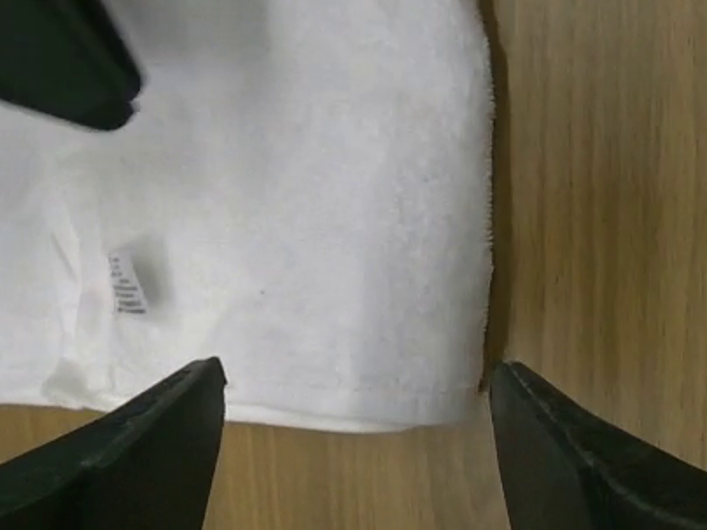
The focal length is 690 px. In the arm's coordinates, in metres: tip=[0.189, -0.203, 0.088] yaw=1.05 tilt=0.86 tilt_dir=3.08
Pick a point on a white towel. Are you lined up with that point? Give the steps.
White towel: at (291, 191)
Going straight down, the gripper lands at: (470, 317)
Error right in the picture ≈ -0.064 m
Error up in the picture ≈ 0.039 m
Picture right, in the arm's axes = (cos(yaw), sin(yaw)) = (cos(1.05), sin(1.05)) = (0.498, 0.867)
Picture up, in the arm's axes = (-sin(yaw), cos(yaw)) = (-0.867, 0.498)
Move = error right · picture right + error up · picture up = -0.064 · (0.498, 0.867) + 0.039 · (-0.867, 0.498) = (-0.066, -0.036) m
Goal = tip + move = (0.189, -0.203) + (-0.066, -0.036) = (0.123, -0.239) m
Length of the move = √((-0.066)² + (-0.036)²) = 0.075 m
Lined up (within 0.02 m)? 0.075 ≥ 0.02, so no
